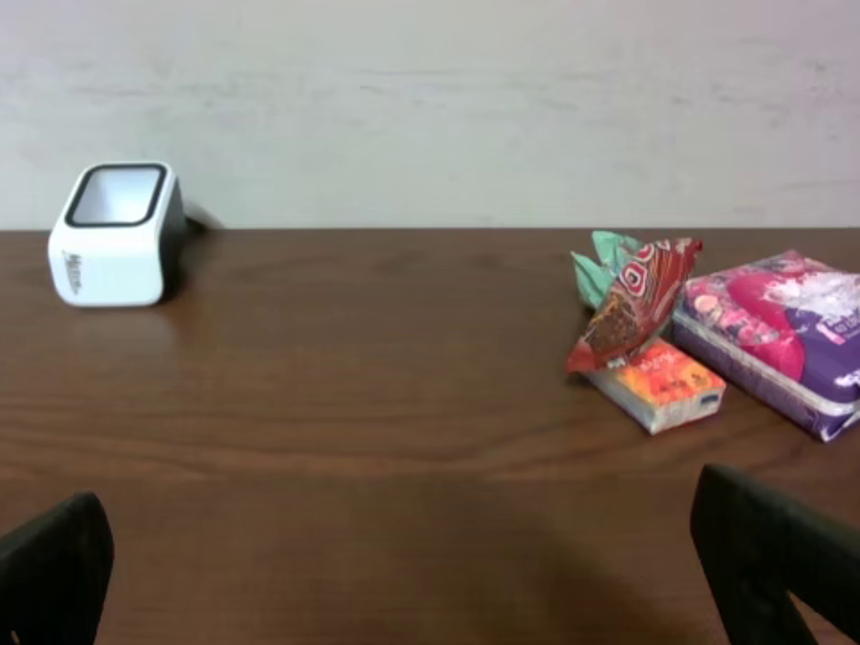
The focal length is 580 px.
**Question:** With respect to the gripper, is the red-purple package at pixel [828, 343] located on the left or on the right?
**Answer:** right

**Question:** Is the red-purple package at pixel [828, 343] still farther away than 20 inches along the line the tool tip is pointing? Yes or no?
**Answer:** no

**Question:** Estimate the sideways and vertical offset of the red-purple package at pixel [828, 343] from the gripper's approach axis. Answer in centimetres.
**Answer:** 25.6 centimetres to the right, then 7.9 centimetres down

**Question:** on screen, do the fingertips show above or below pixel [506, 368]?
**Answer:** below

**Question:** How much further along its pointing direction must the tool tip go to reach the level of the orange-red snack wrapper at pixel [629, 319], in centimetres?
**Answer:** around 26.2 centimetres

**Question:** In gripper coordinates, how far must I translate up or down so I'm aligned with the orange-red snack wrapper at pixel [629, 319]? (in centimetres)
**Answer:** 8.1 centimetres down

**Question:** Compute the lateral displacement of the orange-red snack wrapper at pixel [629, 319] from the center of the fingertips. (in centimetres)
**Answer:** 15.3 centimetres to the right

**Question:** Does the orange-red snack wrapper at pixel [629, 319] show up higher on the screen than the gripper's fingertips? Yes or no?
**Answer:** yes

